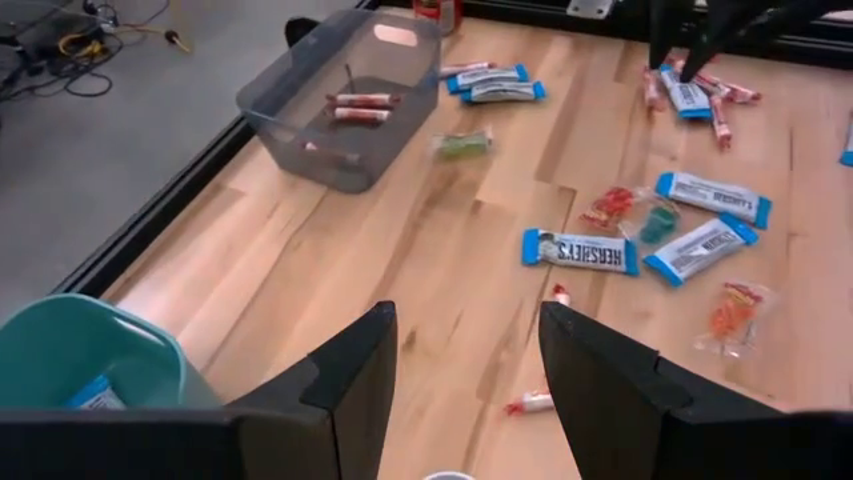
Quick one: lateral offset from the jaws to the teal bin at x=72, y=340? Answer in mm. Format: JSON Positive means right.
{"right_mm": -265}

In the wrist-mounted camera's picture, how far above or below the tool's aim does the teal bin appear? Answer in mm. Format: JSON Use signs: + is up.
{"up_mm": -113}

